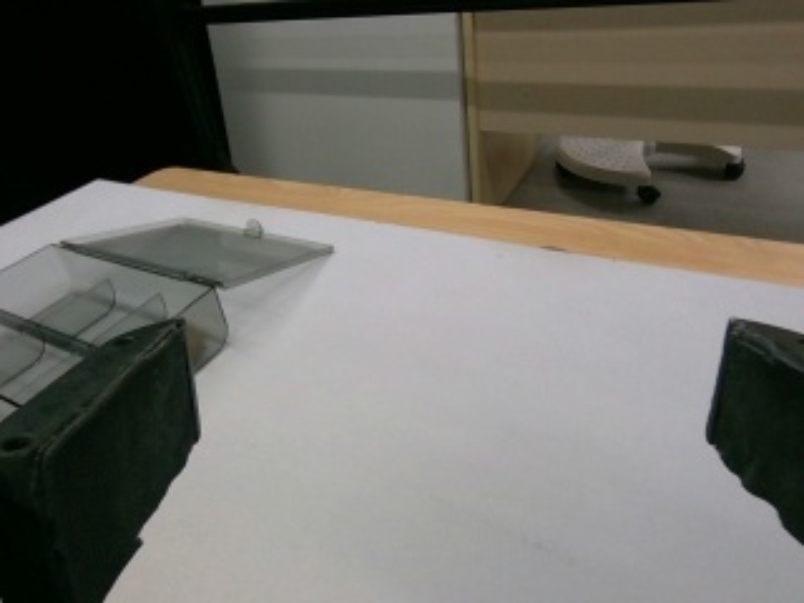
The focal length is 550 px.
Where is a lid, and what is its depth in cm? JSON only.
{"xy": [212, 255], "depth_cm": 47.0}
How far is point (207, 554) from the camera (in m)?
0.24
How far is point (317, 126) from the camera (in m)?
1.64
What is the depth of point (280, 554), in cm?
24.0
